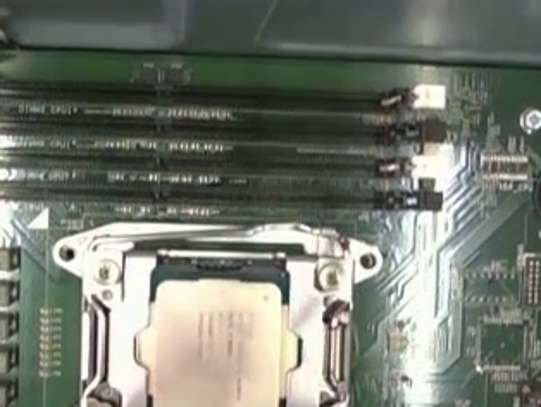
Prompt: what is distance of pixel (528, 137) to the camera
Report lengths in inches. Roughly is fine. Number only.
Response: 9

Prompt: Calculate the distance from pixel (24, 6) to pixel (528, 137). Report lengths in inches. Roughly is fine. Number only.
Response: 6

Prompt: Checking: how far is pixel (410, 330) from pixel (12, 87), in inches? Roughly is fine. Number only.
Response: 6

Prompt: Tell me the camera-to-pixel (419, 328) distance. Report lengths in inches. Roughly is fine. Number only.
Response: 9

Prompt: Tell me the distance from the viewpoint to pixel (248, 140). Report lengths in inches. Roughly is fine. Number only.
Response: 8

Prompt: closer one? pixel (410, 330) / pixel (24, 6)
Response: pixel (24, 6)

